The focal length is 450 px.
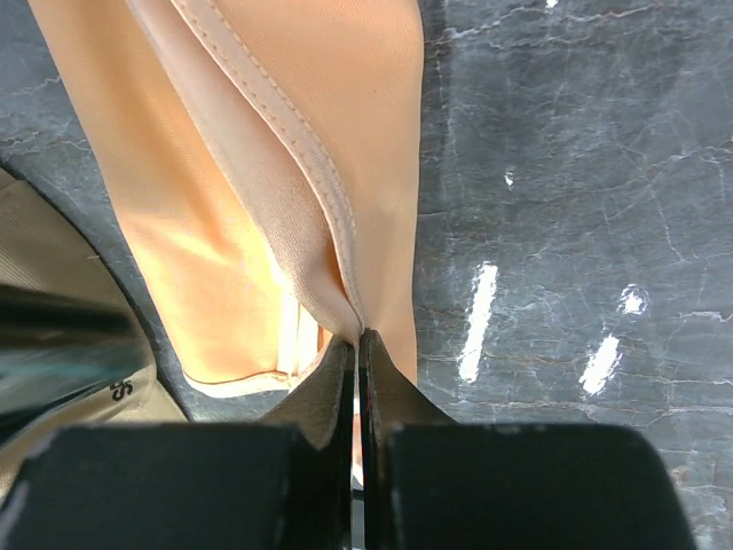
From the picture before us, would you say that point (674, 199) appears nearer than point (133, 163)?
Yes

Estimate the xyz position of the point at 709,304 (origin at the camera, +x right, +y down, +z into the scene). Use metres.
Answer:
(0.123, 0.010, 0.157)

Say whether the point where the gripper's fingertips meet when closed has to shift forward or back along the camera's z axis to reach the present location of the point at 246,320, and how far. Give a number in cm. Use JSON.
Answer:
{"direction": "forward", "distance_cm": 4.6}

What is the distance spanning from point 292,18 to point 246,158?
3.7cm

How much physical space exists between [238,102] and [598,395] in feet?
0.636

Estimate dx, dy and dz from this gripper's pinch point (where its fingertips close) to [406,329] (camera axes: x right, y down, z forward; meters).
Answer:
(0.019, 0.001, 0.035)

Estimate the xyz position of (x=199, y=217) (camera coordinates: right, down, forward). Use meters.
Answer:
(-0.062, -0.022, 0.168)

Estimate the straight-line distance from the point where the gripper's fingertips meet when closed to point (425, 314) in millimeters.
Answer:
51

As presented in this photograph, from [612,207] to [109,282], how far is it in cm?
21.5

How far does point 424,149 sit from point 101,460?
0.126 meters

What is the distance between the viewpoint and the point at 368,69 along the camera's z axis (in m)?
0.116

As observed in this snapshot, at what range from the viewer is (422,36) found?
11.6 centimetres

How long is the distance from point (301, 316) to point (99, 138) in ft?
0.319

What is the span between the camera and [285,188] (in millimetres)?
121

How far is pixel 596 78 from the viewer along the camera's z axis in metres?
0.116

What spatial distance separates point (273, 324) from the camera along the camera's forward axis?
194 mm

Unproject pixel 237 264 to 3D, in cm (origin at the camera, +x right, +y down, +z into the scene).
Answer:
(-5.1, -0.5, 18.0)

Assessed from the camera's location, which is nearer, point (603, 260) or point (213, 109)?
point (213, 109)

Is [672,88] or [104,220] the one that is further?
[104,220]

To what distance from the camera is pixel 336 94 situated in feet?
0.384

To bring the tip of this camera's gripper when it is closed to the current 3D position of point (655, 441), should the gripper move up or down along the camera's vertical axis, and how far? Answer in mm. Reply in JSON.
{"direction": "down", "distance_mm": 61}

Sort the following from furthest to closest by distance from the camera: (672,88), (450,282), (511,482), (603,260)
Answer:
(450,282), (603,260), (672,88), (511,482)

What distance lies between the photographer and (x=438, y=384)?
0.225 meters

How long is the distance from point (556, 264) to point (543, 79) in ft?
0.217

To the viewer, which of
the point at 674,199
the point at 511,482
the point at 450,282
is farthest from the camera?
the point at 450,282

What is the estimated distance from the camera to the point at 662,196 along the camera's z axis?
0.134 m

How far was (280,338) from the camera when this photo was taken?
19.7 cm
